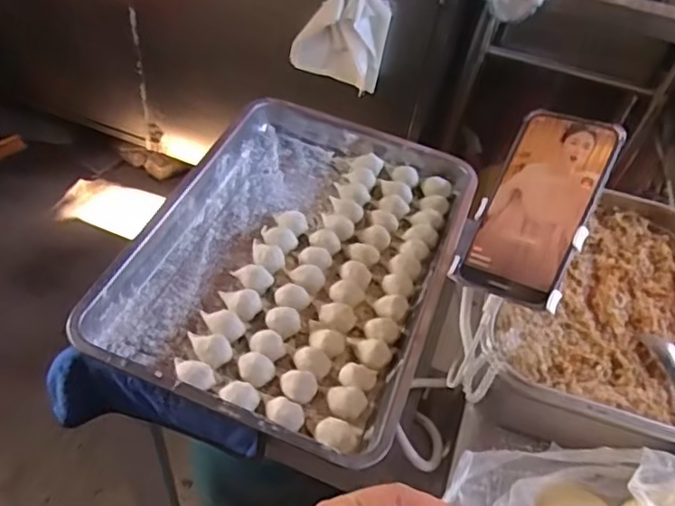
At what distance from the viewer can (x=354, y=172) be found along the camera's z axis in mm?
869

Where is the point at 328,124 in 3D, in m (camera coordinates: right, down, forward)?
(-0.015, -0.189, 0.912)

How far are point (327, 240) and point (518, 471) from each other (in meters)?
0.337

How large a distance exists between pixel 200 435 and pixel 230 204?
1.019 ft

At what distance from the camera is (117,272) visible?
0.655 metres

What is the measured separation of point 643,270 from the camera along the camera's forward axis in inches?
27.14

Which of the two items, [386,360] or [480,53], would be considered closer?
[386,360]

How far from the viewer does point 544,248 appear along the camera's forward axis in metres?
0.499

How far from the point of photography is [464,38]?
5.024 ft

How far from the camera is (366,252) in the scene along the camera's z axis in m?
0.767

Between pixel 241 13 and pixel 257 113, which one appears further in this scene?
pixel 241 13

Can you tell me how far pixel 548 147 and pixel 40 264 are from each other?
1483 millimetres

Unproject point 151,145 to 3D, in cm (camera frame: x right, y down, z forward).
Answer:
(-56.4, -32.4, 183.1)

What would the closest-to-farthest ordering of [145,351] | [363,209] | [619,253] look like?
[145,351] → [619,253] → [363,209]

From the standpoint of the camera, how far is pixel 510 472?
22.67 inches

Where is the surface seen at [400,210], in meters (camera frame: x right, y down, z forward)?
(0.083, -0.057, 0.841)

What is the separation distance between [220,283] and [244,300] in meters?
0.057

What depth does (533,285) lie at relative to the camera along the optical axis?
1.612 ft

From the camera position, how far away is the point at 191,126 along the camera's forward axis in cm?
173.4

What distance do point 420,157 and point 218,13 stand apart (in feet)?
2.976

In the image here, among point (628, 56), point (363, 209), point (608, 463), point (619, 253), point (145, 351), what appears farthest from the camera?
point (628, 56)

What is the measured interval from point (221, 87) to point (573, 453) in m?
1.372

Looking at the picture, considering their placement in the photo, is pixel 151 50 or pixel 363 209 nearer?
pixel 363 209
